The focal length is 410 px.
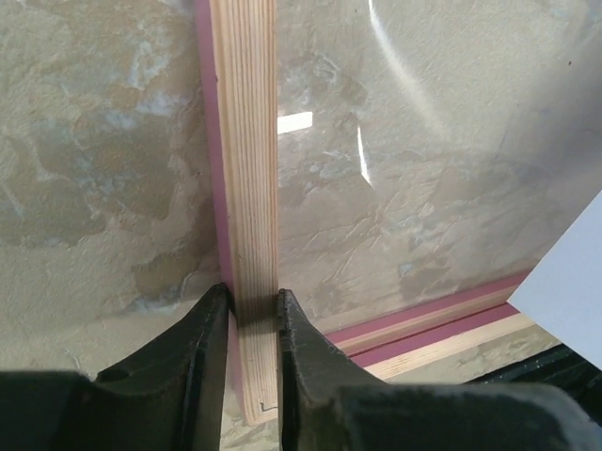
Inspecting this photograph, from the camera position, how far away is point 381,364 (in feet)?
0.671

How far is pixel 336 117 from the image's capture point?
0.134m

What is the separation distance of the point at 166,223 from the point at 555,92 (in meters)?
0.162

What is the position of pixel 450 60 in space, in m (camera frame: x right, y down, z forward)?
(0.051, -0.056, 0.141)

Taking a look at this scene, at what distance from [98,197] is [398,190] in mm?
109

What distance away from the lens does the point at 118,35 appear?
0.317 ft

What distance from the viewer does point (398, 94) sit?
0.139 m

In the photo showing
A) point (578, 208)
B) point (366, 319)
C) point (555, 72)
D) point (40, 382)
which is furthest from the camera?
point (578, 208)

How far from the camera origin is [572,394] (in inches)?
13.58

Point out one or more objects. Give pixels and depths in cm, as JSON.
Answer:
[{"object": "pane", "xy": [435, 188], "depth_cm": 17.0}]

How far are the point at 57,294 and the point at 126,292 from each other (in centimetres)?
2.1

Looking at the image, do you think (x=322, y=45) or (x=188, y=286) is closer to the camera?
(x=322, y=45)

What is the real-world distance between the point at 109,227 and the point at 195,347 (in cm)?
5.6

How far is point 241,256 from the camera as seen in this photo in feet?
0.416

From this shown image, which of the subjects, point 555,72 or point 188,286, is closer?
point 188,286

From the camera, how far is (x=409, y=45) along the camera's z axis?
0.132 metres

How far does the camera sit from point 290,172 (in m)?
0.138

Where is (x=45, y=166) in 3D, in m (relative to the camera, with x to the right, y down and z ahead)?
(-0.069, -0.016, 0.104)
